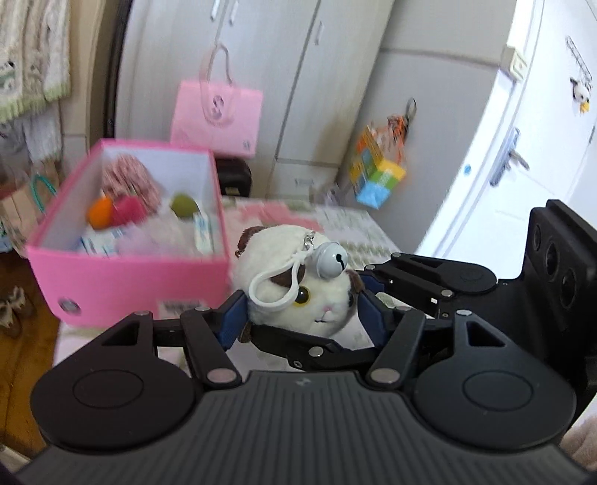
how far apart the white plush toy at 299,295 and the open pink box at 131,276
In centimetres, please. Number only.
16.1
how far apart the wardrobe at 284,93 and the white door at 522,149
In centimetres, please. Number only.
94.2
how far apart pixel 333,191 and pixel 303,141
In centimetres, please. Number only.
29.6
how far apart the silver bell at 330,259 and pixel 88,307
In centimetres, please. Number only.
24.5
